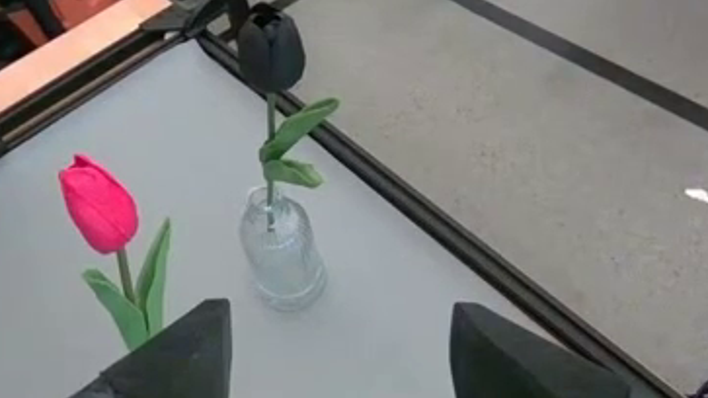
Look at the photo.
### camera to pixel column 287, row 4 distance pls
Maybe 7.6 ft.

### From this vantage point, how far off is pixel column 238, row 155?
Roughly 2.2 ft from the viewpoint.

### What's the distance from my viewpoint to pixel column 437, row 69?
That's 6.6 ft.

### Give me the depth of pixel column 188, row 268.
Looks like 2.0 ft.

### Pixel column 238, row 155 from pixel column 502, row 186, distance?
Around 3.8 ft, point to point.

